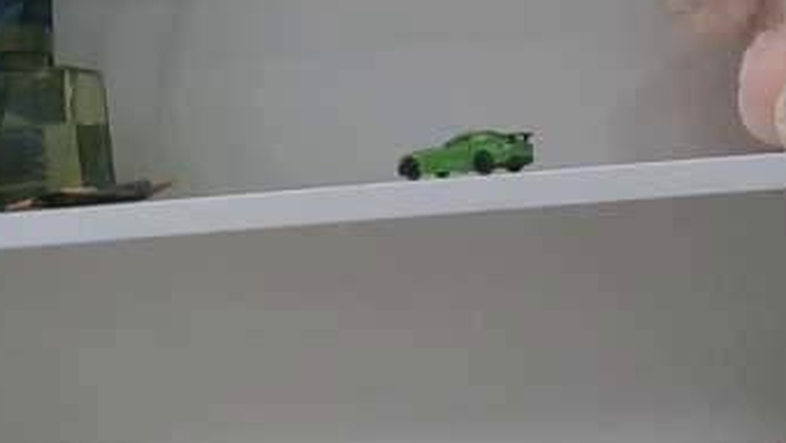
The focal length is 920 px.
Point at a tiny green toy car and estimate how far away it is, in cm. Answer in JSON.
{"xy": [483, 151], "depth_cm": 50.9}
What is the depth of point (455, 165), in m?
0.52
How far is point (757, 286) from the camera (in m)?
0.71
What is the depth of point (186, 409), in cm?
73.2
